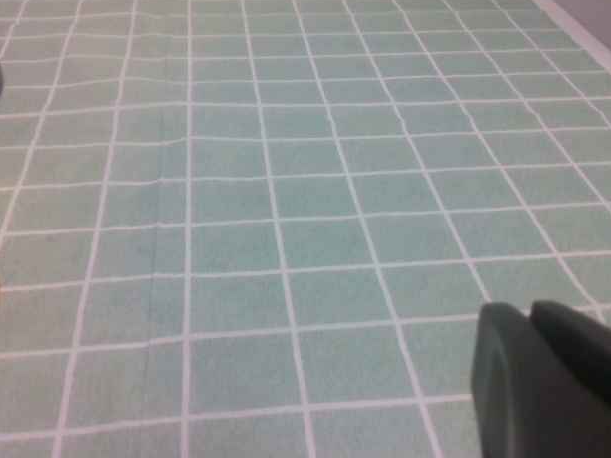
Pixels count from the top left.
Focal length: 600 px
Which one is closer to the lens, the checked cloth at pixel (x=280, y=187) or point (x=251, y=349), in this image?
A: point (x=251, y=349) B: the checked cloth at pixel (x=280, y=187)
A
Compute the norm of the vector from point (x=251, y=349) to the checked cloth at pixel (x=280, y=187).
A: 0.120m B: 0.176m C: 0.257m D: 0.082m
A
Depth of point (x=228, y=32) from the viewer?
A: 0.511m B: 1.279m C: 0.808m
A
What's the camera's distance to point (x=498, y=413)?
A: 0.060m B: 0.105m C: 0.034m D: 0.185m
B
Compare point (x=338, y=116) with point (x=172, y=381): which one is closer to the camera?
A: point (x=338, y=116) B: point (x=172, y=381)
B
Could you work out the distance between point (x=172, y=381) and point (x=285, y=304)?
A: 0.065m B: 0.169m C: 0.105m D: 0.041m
A
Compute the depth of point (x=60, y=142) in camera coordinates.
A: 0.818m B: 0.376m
B
